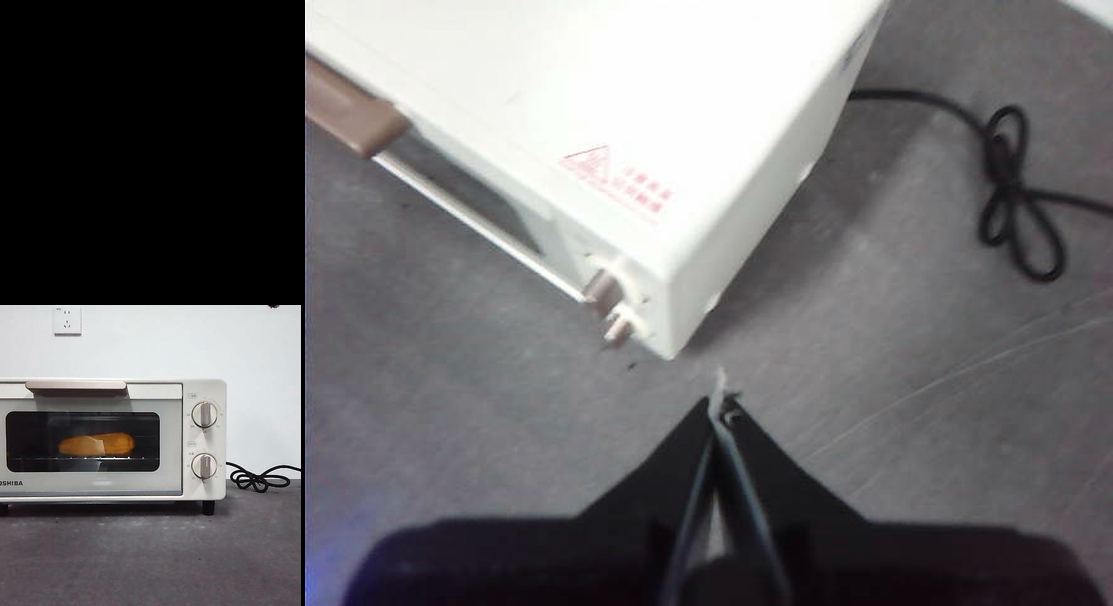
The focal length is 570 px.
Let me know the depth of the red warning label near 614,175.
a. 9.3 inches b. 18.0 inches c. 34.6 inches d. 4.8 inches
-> a
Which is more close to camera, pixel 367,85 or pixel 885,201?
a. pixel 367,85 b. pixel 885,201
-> a
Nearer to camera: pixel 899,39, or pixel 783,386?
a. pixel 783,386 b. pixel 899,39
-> a
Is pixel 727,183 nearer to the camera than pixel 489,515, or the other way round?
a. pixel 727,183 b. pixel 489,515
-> a
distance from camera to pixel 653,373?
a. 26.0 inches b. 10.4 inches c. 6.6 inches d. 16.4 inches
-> d
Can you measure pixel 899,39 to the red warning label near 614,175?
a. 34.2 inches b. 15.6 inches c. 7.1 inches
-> b
